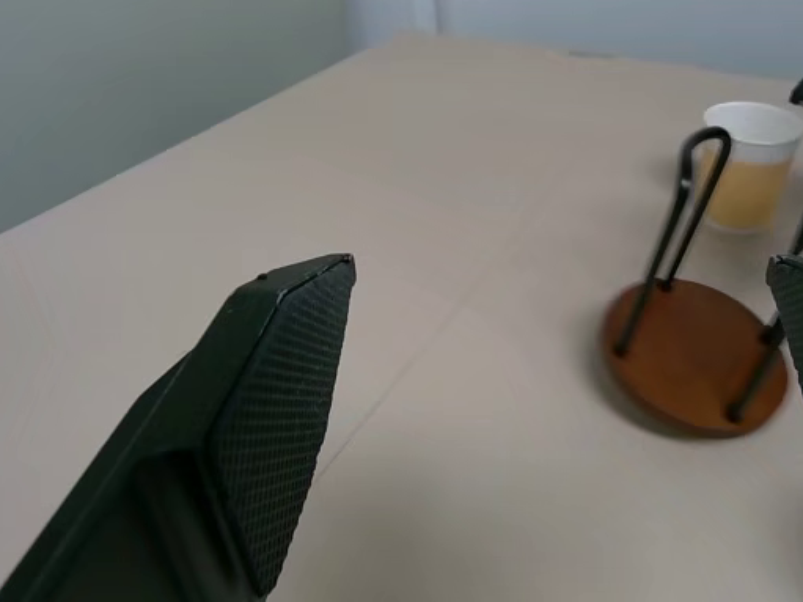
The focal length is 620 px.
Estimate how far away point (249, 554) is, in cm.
6.6
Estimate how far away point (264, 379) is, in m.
0.07
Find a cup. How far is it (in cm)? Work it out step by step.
Location: (767, 131)
Opposite edges: (754, 102), (754, 231)
Apparent size = 231 - 102 = 129 px
Actual size ≈ 9.3 cm
Depth = focal length * actual size / apparent size = 620 * 9.3 / 129 = 44.7 cm
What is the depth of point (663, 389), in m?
0.31
